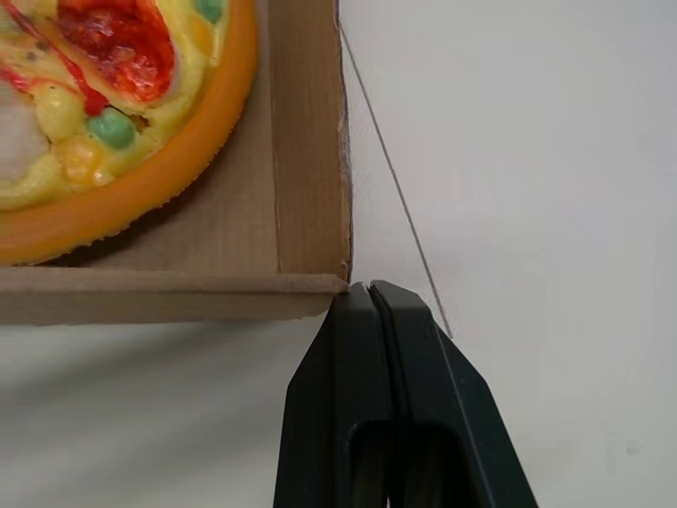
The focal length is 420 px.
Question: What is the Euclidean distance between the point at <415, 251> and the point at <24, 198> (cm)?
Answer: ~12.4 cm.

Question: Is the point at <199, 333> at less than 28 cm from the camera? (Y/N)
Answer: Y.

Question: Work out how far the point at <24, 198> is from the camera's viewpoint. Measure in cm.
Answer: ~11.0 cm.

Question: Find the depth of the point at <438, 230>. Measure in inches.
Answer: ~6.5 in.

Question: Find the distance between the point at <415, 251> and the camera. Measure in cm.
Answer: ~15.8 cm.

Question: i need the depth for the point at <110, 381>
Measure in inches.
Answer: ~4.7 in.

